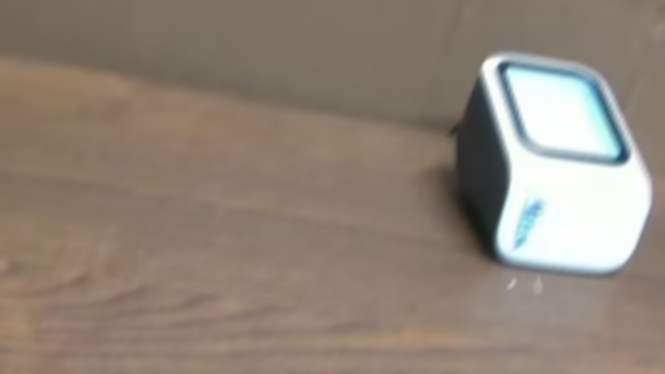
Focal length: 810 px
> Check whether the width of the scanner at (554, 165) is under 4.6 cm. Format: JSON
{"value": false}
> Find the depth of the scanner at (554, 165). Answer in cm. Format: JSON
{"value_cm": 46.1}
